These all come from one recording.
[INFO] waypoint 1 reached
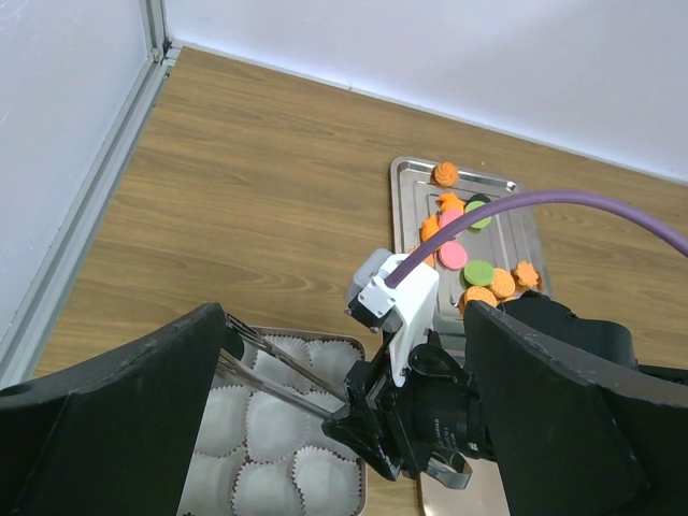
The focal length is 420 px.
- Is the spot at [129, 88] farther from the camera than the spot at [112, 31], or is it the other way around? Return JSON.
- {"value": "spot at [129, 88]"}
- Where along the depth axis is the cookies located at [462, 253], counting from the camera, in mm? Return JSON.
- {"value_mm": 627}
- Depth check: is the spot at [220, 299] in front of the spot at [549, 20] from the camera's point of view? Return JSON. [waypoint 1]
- {"value": true}
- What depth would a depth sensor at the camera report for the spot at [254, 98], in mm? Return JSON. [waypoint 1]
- {"value_mm": 679}
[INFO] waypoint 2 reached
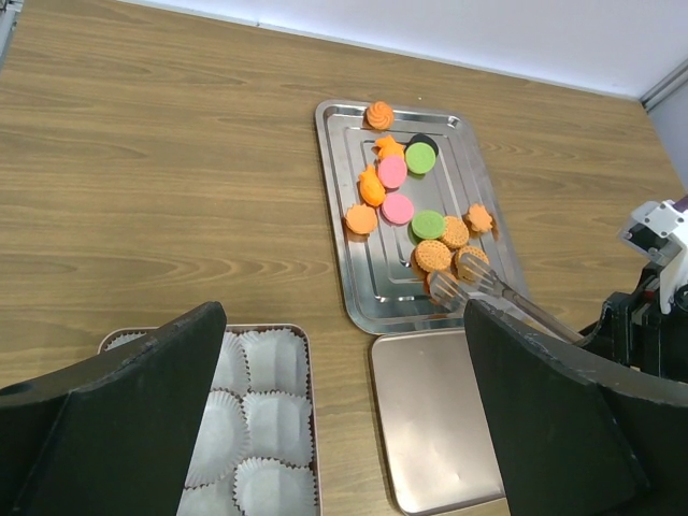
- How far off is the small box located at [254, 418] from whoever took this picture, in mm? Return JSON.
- {"value_mm": 377}
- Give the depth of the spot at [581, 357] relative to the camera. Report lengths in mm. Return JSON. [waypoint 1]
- {"value_mm": 91}
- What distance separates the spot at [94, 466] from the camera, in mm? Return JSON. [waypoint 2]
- {"value_mm": 76}
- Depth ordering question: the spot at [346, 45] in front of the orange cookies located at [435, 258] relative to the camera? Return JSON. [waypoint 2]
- {"value": false}
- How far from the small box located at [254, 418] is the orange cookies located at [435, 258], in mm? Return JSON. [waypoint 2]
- {"value_mm": 285}
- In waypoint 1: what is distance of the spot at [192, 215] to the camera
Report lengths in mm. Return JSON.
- {"value_mm": 548}
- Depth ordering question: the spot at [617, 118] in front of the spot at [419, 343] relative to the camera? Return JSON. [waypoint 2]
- {"value": false}
